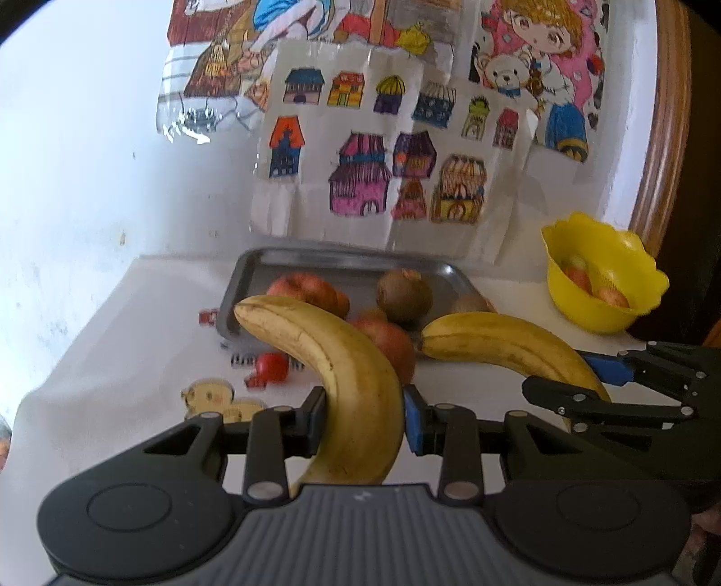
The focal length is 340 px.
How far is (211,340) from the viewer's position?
0.29m

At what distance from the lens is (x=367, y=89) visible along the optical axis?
0.34 metres

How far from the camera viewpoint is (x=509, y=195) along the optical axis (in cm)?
45.3

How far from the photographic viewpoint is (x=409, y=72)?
0.34m

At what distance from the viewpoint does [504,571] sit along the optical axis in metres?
0.04

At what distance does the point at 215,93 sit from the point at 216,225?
0.18 m

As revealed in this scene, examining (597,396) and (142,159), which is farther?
(142,159)

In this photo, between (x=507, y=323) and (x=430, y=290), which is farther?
(x=430, y=290)

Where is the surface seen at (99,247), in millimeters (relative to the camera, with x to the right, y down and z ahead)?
(-402, -99, 381)

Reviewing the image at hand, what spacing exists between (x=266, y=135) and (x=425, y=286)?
0.27 metres

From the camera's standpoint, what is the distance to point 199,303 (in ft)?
1.10

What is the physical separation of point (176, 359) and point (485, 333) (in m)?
0.25

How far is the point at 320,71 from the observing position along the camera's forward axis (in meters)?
0.32

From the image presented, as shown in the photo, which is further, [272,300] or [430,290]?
[430,290]

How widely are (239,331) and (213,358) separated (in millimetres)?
44

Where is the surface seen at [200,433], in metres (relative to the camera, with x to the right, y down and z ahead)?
(-0.045, 0.033, 0.080)

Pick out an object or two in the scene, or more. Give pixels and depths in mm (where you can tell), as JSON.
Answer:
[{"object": "cherry tomato", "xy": [271, 368], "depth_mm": 251}, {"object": "yellow bowl", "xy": [604, 316], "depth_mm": 366}, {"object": "metal tray", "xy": [244, 280], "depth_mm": 369}, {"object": "kiwi", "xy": [403, 293], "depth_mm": 343}, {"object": "red apple", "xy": [392, 347]}, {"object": "printed yellow duck", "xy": [212, 399], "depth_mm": 230}]

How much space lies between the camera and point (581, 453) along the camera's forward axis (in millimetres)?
65
